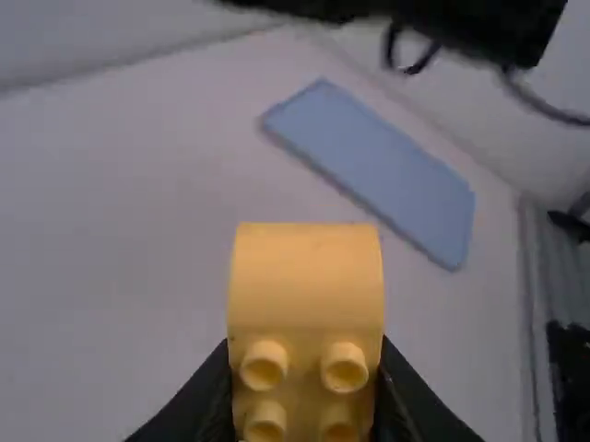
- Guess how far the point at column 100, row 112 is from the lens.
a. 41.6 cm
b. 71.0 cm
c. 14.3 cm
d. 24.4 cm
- a
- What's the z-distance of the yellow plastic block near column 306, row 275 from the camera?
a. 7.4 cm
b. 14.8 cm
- a
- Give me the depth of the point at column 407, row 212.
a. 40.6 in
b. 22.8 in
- b
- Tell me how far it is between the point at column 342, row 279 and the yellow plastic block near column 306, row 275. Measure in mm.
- 7 mm.
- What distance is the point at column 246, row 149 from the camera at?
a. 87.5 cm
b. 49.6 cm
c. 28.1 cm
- b
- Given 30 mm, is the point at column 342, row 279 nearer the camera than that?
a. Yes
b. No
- b
